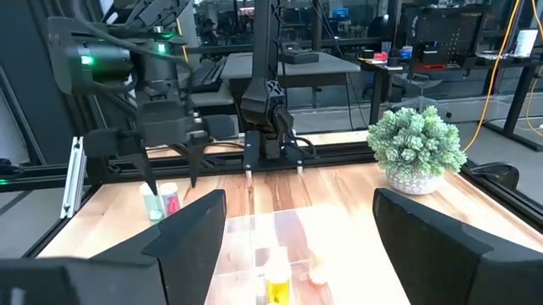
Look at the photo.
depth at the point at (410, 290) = 0.083 m
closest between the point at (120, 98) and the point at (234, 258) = The point at (234, 258)
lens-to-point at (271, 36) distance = 0.486 m
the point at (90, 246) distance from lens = 0.394 m
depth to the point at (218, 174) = 0.567 m
